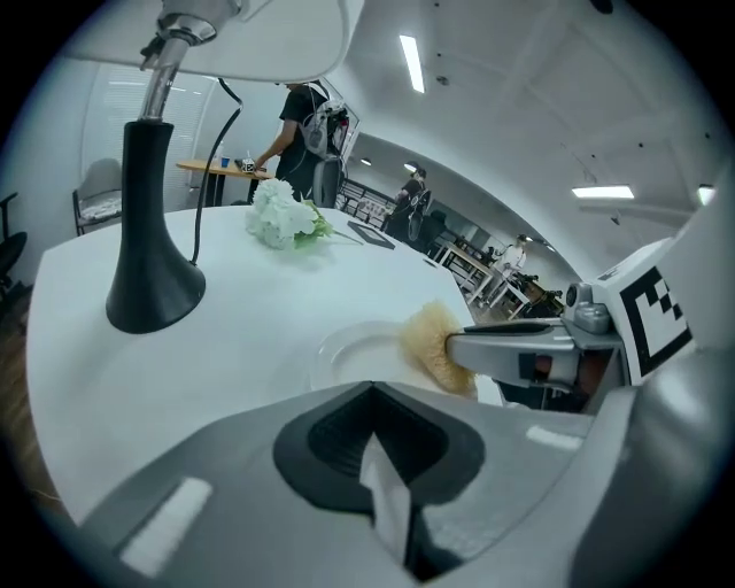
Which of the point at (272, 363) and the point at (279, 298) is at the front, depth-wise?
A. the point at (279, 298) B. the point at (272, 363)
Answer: B. the point at (272, 363)
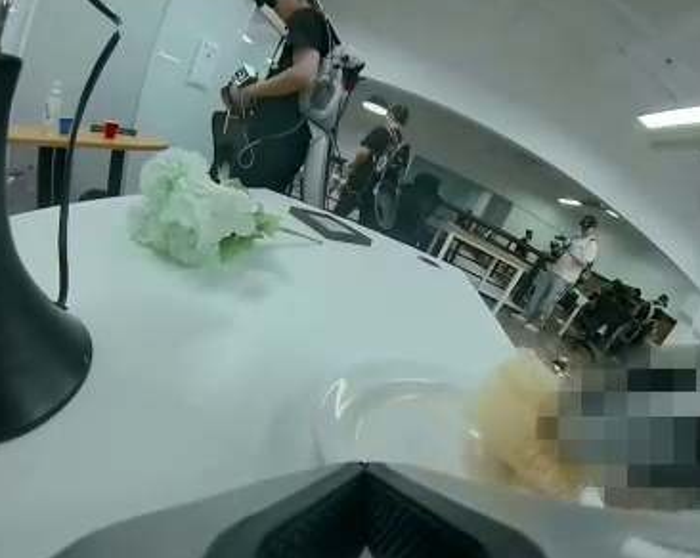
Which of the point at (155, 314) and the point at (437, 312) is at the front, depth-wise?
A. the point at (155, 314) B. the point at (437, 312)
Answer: A. the point at (155, 314)
